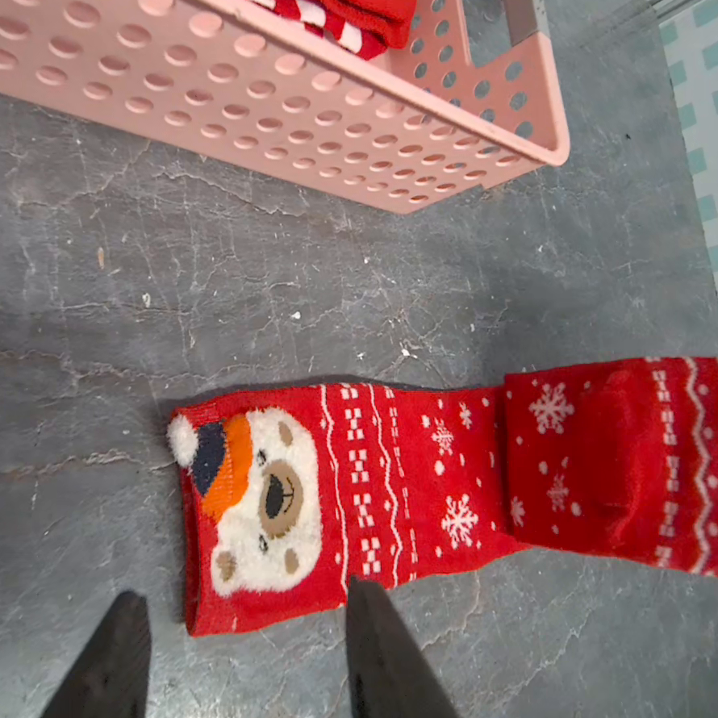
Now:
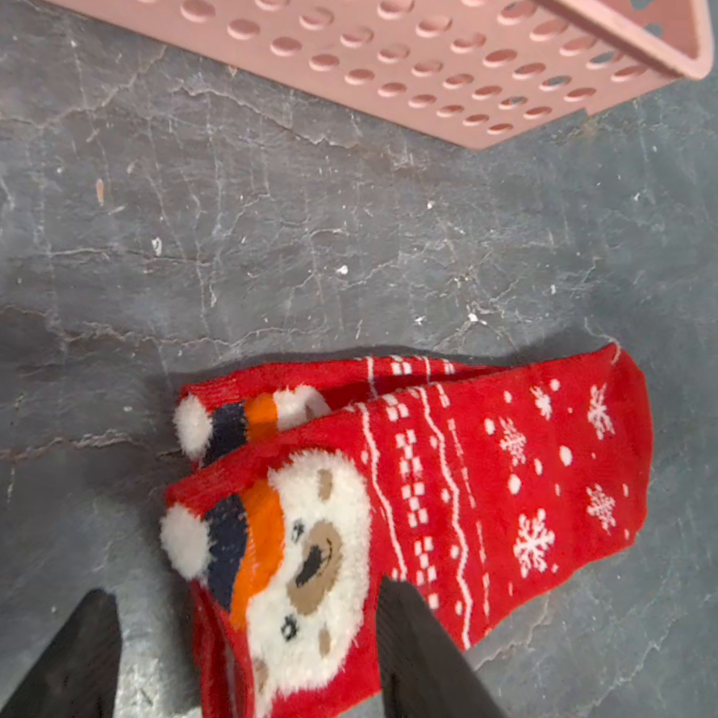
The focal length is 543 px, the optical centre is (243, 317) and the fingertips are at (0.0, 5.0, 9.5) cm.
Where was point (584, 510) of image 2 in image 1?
[503, 513]
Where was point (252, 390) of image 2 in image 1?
[229, 411]
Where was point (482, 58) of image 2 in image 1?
[397, 151]
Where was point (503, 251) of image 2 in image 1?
[428, 296]
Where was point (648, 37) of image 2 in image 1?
[515, 138]
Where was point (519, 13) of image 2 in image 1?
[419, 122]
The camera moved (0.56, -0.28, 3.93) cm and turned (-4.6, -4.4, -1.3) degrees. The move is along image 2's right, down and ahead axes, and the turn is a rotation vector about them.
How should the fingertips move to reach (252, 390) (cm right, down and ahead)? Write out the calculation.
Match in image 1: (229, 411)
Lens distortion: small, but non-square pixels can throw off triangulation
Estimated depth ≈ 16.4 cm
Right of the camera = (x - centre x) × depth / focal length = (252 - 243) × 16.4 / 543 = 0.3 cm
Down from the camera = (y - centre y) × depth / focal length = (390 - 317) × 16.4 / 543 = 2.2 cm
Offset = (right, down, depth) - fingertips = (0.3, 2.2, 16.4) - (0.0, 5.0, 9.5) = (0.3, -2.8, 6.9) cm
If I closed now, would that point be between the fingertips? no
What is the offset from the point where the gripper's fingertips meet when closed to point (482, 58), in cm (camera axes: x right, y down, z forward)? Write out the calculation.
Match in image 1: (397, 151)
Lens distortion: small
Corrected for the turn = (397, 151) rotated by (4.6, 4.4, 1.3) degrees = (453, 101)
Shift in y = 101 - 58 = 43 px
Pixels from centre = 101 - 317 = -216 px
Depth = (focal length × move down - pixels from centre × move ahead) / shift = (543 × (-0.28) - (-216) × 3.93) / 43 = (-152.04 - (-848.88)) / 43 = 696.84 / 43 = 16.2 cm
Right of the camera ≈ 7.1 cm
Down from the camera ≈ -7.2 cm
Offset = (right, down, depth) - fingertips = (7.1, -7.2, 16.2) - (0.0, 5.0, 9.5) = (7.1, -12.2, 6.7) cm
If I closed now, would that point be between the fingertips? no
